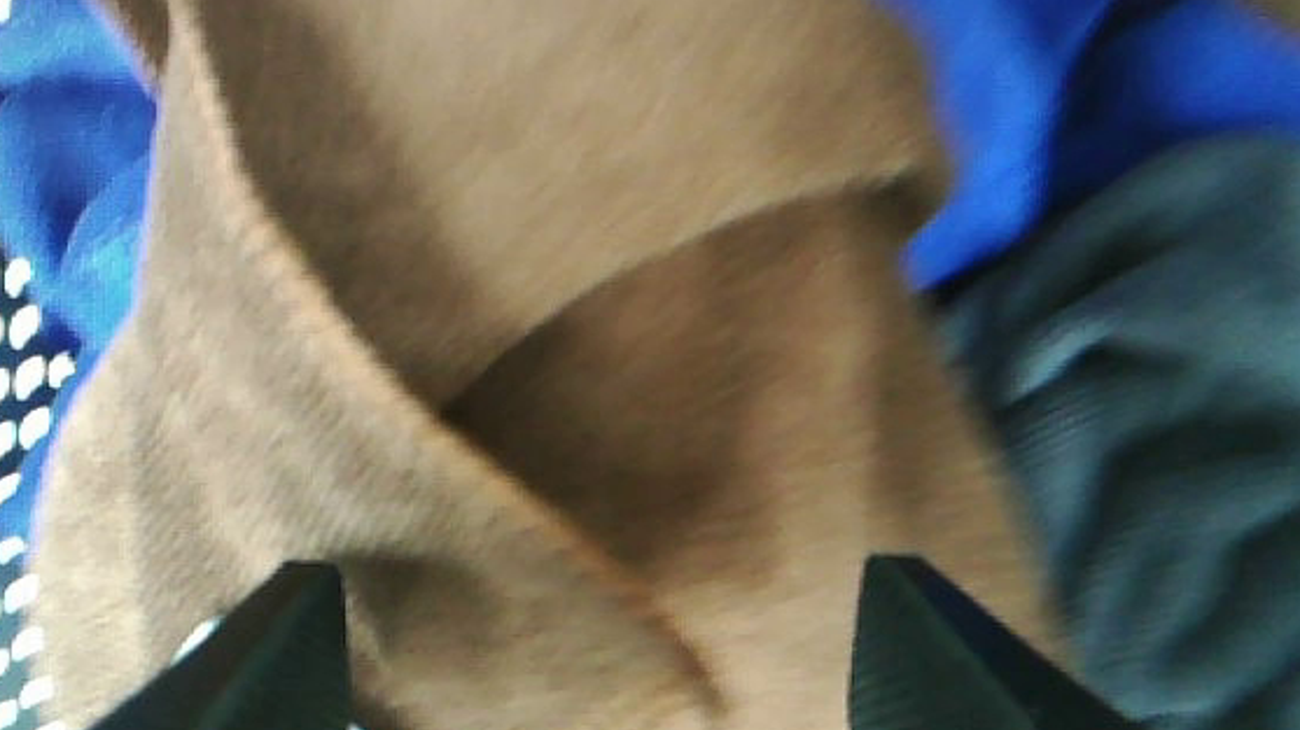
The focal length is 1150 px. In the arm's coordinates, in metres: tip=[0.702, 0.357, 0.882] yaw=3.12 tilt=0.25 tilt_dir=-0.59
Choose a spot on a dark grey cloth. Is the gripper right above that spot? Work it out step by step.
Dark grey cloth: pixel (1151, 355)
Going straight down, the gripper lands at: (594, 643)
Gap right in the image: about 0.071 m
Gap up in the image: about 0.019 m
Image right, in the arm's axes = (cos(yaw), sin(yaw)) = (cos(3.12), sin(3.12)) = (-1.000, 0.022)
Image up, in the arm's axes = (-sin(yaw), cos(yaw)) = (-0.022, -1.000)
Move = gap right * image right + gap up * image up = 0.071 * (-1.000, 0.022) + 0.019 * (-0.022, -1.000) = (-0.071, -0.017) m
Target = tip + move = (0.702, 0.357) + (-0.071, -0.017) = (0.631, 0.340) m
Distance to move = sqrt((-0.071)^2 + (-0.017)^2) = 0.073 m
Lined up (within 0.02 m)? 0.073 >= 0.02, so no
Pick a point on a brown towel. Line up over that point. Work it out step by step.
Brown towel: pixel (523, 323)
Going straight down, the gripper lands at: (594, 643)
Gap right in the image: about -0.011 m
Gap up in the image: about 0.032 m
Image right, in the arm's axes = (cos(yaw), sin(yaw)) = (cos(3.12), sin(3.12)) = (-1.000, 0.022)
Image up, in the arm's axes = (-sin(yaw), cos(yaw)) = (-0.022, -1.000)
Move = gap right * image right + gap up * image up = -0.011 * (-1.000, 0.022) + 0.032 * (-0.022, -1.000) = (0.010, -0.032) m
Target = tip + move = (0.702, 0.357) + (0.010, -0.032) = (0.712, 0.325) m
Distance to move = sqrt(0.010^2 + (-0.032)^2) = 0.034 m
Lined up before the move (within 0.02 m)? 0.034 >= 0.02, so no
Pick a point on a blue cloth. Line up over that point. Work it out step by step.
Blue cloth: pixel (47, 99)
Going straight down, the gripper lands at: (594, 643)
Gap right in the image: about -0.110 m
Gap up in the image: about 0.052 m
Image right, in the arm's axes = (cos(yaw), sin(yaw)) = (cos(3.12), sin(3.12)) = (-1.000, 0.022)
Image up, in the arm's axes = (-sin(yaw), cos(yaw)) = (-0.022, -1.000)
Move = gap right * image right + gap up * image up = -0.110 * (-1.000, 0.022) + 0.052 * (-0.022, -1.000) = (0.109, -0.054) m
Target = tip + move = (0.702, 0.357) + (0.109, -0.054) = (0.811, 0.303) m
Distance to move = sqrt(0.109^2 + (-0.054)^2) = 0.122 m
Lined up before the move (within 0.02 m)? 0.122 >= 0.02, so no
